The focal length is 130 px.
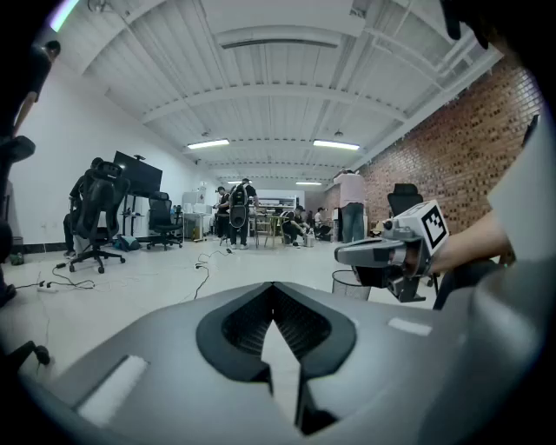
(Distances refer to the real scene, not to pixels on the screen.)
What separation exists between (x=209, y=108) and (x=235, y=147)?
1380 mm

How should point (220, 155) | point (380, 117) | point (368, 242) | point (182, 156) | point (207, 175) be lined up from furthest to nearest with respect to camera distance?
1. point (207, 175)
2. point (220, 155)
3. point (182, 156)
4. point (380, 117)
5. point (368, 242)

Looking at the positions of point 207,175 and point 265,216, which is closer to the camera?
point 265,216

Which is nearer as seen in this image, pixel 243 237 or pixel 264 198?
pixel 243 237

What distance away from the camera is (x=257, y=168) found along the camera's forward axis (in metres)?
4.883

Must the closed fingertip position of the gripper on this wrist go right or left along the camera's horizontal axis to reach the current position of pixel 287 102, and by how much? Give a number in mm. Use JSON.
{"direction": "right", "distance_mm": 251}

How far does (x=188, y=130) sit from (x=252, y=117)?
1.759 meters

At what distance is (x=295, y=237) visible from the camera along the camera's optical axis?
3277mm

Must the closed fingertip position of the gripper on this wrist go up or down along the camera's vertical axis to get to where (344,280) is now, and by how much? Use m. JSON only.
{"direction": "down", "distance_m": 0.311}

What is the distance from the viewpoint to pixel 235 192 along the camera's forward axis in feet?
8.421

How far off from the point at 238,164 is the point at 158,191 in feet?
10.762

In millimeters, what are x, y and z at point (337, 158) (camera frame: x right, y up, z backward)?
(2211, 2182, -4065)

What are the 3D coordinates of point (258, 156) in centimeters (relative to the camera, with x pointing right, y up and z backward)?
(-55.7, 230.5, -440.9)

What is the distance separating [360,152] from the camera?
3.317 meters

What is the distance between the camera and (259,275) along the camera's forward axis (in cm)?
130.3

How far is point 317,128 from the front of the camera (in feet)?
8.962

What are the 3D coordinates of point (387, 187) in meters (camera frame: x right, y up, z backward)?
(2.674, 0.796, -2.467)

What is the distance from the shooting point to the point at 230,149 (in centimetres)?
389.7

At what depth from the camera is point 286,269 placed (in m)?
1.529

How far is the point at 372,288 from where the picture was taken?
2.994ft

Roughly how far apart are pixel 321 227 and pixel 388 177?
2.829 m

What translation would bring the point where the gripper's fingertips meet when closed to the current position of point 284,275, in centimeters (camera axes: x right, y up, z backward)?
(10.5, -52.8, -124.0)

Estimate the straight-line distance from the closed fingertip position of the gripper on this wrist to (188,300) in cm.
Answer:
98.6

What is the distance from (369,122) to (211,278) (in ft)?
13.375

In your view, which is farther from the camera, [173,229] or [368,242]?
[173,229]

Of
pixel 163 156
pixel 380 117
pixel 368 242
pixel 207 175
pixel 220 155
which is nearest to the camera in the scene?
pixel 368 242

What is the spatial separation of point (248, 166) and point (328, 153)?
299.7 cm
